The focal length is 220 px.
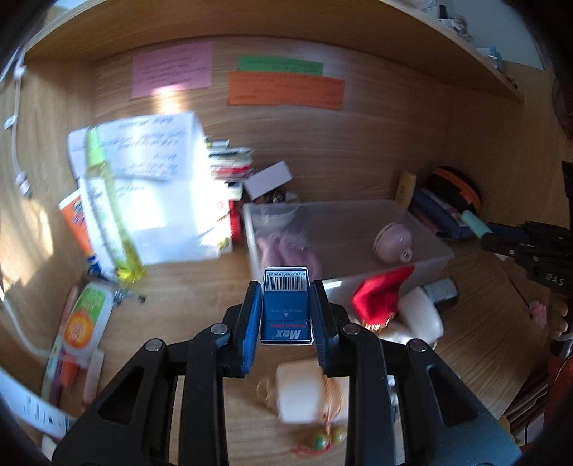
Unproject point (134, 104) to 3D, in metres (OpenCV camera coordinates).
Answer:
(-0.260, -0.220, 0.262)

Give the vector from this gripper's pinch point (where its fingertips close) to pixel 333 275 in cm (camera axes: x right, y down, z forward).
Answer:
(6.4, 2.3, 16.6)

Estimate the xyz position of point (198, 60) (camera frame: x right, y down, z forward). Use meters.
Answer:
(-0.143, -0.281, 0.255)

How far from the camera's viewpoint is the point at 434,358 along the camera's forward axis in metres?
0.056

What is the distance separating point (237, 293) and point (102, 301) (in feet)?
0.606

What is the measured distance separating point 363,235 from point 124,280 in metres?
0.399

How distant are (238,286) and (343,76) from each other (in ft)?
1.308

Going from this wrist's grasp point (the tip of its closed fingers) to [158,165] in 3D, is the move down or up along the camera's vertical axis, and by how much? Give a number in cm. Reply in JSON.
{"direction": "up", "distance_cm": 10.6}

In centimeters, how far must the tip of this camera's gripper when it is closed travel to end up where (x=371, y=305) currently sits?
10.2

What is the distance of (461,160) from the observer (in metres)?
0.394

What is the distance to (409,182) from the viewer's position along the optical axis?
0.424 metres

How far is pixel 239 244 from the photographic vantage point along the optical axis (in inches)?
13.88

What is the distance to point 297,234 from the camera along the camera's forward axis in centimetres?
33.5

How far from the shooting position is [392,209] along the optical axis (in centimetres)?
35.3

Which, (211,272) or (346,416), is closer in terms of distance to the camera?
(346,416)

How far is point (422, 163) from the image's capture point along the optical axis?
46.1cm

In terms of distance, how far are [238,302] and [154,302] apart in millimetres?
115

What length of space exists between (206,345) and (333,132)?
1.347 ft

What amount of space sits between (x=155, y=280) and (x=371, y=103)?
0.493m

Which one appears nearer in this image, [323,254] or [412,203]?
[323,254]

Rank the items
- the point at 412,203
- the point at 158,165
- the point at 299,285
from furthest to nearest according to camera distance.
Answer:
the point at 412,203
the point at 158,165
the point at 299,285

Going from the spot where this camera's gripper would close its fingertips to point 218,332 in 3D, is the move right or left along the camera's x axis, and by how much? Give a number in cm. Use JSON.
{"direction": "left", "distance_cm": 2.5}

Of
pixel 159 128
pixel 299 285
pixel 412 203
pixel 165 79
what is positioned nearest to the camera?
pixel 299 285

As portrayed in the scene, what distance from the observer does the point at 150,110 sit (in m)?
0.280

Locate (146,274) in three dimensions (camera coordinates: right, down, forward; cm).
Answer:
(-21.0, 6.1, 27.8)

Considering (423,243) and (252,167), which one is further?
(252,167)

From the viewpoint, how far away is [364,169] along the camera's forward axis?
44.1 centimetres
